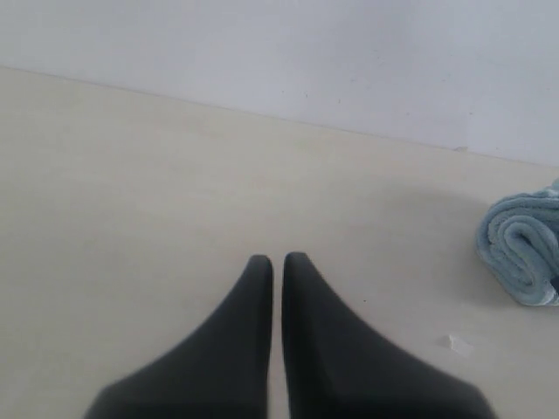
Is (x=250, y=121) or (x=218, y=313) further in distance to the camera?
(x=250, y=121)

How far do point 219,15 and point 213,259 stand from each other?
350 mm

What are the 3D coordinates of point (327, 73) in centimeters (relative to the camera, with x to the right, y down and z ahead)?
(6.9, -16.4, 60.6)

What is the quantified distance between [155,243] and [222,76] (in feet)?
1.045

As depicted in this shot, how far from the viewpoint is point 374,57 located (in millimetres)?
589

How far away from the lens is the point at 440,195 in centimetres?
54.8

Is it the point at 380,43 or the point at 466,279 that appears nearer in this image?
the point at 466,279

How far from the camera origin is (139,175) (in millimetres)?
461

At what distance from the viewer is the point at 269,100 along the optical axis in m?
0.633

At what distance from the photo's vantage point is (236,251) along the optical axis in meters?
0.388

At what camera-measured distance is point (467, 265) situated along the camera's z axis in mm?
435

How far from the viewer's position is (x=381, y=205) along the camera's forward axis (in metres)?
0.498

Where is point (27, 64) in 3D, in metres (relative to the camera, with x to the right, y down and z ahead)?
(-0.360, -0.182, 0.625)

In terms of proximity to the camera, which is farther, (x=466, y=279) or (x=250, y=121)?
(x=250, y=121)

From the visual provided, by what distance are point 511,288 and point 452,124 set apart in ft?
0.989

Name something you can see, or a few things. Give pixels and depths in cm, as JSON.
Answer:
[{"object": "rolled towel", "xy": [520, 249], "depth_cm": 38.0}, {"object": "small white scrap", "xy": [458, 343], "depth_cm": 35.1}]

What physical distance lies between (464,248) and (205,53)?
415mm

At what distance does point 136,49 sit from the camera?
0.604 meters
